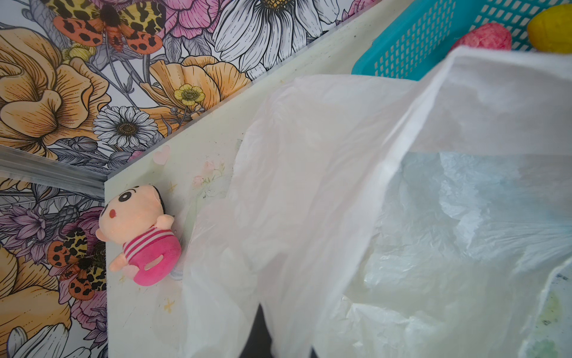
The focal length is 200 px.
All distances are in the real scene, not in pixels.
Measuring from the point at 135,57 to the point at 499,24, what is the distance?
1.889 feet

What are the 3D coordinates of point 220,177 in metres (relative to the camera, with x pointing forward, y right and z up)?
(0.424, -0.125, -0.008)

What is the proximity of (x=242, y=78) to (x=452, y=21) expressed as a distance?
0.41 m

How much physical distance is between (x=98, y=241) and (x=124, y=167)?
18.3cm

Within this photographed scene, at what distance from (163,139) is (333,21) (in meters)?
0.50

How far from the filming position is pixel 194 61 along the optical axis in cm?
41.1

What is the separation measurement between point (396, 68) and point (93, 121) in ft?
1.97

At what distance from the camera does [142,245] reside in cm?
35.1

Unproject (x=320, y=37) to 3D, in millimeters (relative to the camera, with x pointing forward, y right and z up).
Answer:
(470, 95, 298)

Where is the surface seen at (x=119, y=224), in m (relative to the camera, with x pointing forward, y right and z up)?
(0.355, -0.284, -0.085)

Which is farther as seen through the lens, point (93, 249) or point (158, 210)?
point (93, 249)

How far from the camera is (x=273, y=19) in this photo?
40.5cm

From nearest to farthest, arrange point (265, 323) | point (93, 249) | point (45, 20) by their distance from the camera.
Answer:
point (265, 323) < point (45, 20) < point (93, 249)

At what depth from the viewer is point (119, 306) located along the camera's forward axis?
40.4 centimetres

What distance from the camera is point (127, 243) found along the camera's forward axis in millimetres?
359

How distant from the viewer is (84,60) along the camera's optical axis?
0.34 metres

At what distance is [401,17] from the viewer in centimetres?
28.4

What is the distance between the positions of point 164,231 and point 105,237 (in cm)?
11.4

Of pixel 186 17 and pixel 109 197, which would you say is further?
pixel 109 197

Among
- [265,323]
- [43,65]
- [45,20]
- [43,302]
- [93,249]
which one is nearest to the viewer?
[265,323]

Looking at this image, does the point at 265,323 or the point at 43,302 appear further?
the point at 43,302

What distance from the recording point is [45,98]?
36.0 centimetres

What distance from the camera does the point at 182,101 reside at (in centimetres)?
47.4
